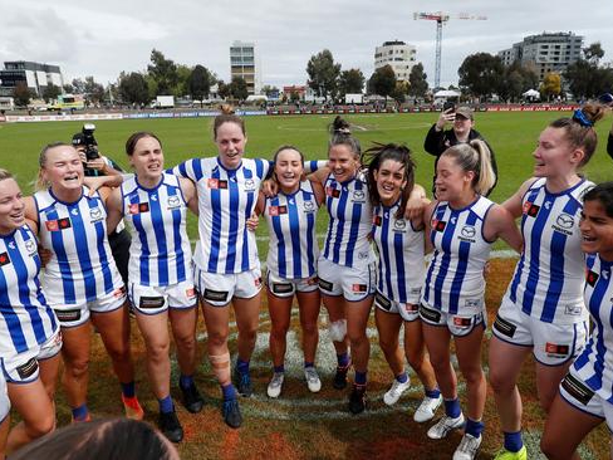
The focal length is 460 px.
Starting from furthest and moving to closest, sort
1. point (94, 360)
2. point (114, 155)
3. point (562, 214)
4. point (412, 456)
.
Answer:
point (114, 155), point (94, 360), point (412, 456), point (562, 214)

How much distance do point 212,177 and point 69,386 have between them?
2.15m

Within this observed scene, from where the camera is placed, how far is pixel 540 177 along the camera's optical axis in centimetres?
343

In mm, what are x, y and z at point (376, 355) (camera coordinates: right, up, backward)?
(793, -1418, -5226)

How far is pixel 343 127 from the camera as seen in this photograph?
4.61 metres

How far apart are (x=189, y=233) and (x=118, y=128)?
30.9m

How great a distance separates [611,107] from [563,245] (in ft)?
6.21

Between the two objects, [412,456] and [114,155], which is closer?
[412,456]

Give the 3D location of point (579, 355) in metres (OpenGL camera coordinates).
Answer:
(1.73, -0.79, -2.86)

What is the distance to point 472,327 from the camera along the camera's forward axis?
353 centimetres

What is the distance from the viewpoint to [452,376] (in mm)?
3841

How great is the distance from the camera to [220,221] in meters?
4.26

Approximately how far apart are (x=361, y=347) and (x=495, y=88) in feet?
261

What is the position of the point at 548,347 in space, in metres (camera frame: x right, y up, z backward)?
(1.68, -0.81, -3.14)

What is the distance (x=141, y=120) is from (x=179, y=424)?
51.1 meters

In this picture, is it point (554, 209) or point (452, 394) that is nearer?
point (554, 209)

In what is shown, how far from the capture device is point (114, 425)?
0.94m

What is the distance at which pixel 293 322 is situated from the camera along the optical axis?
19.7 ft

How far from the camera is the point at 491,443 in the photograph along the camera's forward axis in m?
3.83

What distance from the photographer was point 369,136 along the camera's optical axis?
26.4 meters

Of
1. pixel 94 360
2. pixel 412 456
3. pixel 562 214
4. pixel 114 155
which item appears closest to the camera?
pixel 562 214

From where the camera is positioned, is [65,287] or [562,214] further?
[65,287]

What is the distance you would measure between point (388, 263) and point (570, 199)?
1481mm
